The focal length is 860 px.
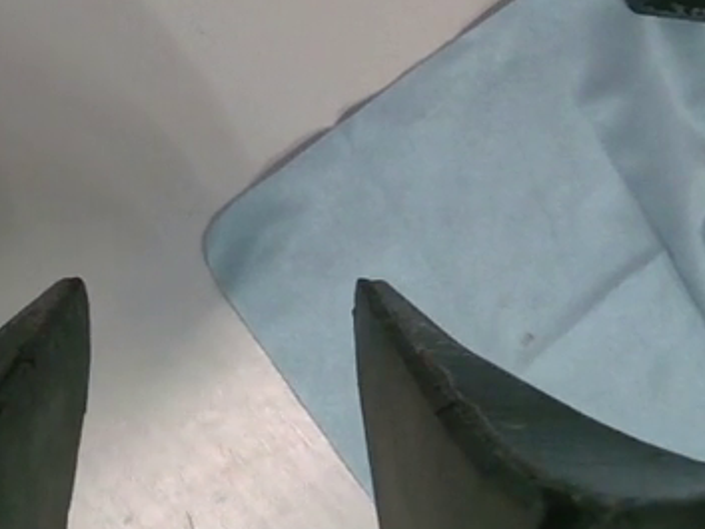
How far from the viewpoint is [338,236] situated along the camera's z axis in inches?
7.08

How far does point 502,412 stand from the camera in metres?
0.092

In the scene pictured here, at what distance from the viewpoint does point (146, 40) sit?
15.8cm

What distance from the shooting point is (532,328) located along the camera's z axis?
20.1 cm

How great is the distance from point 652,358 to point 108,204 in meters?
0.131

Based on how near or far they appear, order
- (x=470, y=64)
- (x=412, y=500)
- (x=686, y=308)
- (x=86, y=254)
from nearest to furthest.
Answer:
(x=412, y=500) → (x=86, y=254) → (x=470, y=64) → (x=686, y=308)

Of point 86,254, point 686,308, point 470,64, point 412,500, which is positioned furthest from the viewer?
point 686,308

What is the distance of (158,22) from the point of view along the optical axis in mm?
159

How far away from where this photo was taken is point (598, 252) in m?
0.203

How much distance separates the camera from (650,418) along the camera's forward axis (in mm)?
216

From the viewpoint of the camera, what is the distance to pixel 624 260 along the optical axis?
8.12 inches

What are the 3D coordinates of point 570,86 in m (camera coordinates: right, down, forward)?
(0.047, -0.039, 0.193)

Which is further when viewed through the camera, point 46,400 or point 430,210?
point 430,210

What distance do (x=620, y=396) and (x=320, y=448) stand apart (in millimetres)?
73

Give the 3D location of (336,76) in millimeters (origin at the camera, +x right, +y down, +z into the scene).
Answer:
(-4, -38, 173)

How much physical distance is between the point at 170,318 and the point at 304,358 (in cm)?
3.0

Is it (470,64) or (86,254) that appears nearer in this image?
(86,254)

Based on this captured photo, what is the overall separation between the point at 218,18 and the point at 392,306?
0.070m

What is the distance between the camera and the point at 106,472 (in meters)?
0.171

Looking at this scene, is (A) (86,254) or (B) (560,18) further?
(B) (560,18)

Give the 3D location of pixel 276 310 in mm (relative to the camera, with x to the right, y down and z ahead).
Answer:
(-16, 9, 178)

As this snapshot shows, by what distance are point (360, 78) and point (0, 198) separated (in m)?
0.075

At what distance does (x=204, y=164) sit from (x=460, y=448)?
0.325ft
